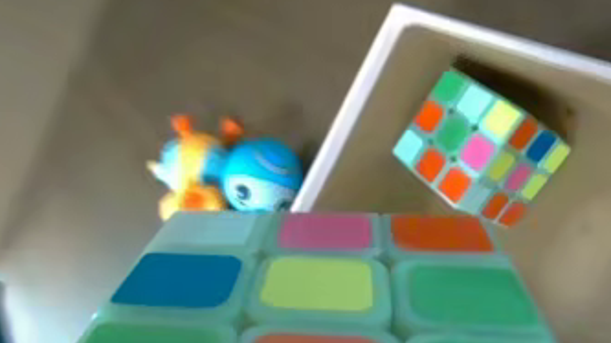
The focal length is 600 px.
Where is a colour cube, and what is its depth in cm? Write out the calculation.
Pixel: (483, 154)
Endpoints: (419, 112), (538, 191)
Apparent size = sqrt((538 - 419)^2 + (191 - 112)^2) = 143 px
Real size: about 7.5 cm
Depth = focal length * real size / apparent size = 600 * 7.5 / 143 = 31.5 cm
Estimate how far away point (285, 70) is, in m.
0.511
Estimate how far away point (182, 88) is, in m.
0.626
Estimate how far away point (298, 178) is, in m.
0.441
